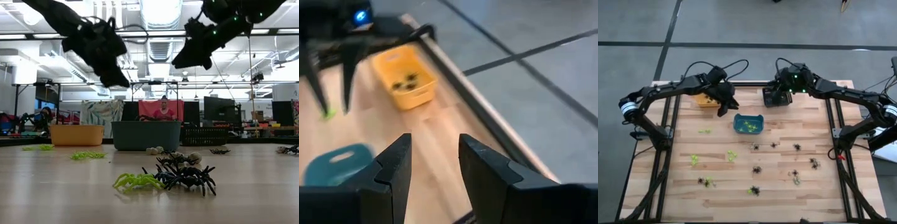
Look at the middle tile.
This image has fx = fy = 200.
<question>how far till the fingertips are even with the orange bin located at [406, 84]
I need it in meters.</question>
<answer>It's 0.37 m.</answer>
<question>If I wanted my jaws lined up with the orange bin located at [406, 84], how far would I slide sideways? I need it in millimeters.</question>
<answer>My estimate is 44 mm left.</answer>
